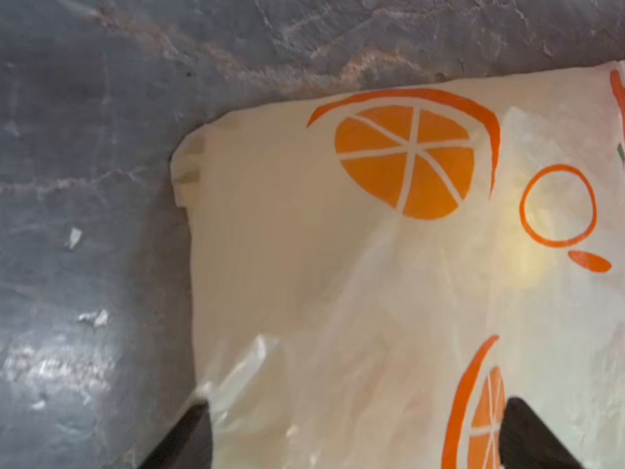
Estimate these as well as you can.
Q1. So how far away from us is pixel (73, 171) in this picture? (Unit: centimetres)
A1. 13.9

Q2. What's the distance from my viewpoint to pixel (360, 147)? (Unit: centimetres)
A2. 12.4

Q3. Looking at this photo, what's the depth of pixel (507, 360)? (Unit: centimetres)
A3. 13.5

Q4. What's the depth to pixel (15, 233)? (Unit: centimetres)
A4. 13.9

Q5. What's the camera depth reading for pixel (523, 335)? (Unit: centimetres)
A5. 13.9

Q6. What's the range from the camera to pixel (103, 223)? (Unit: centimetres)
A6. 14.9

Q7. What distance is pixel (192, 54) from the camera at? (Unit: centimetres)
A7. 14.1

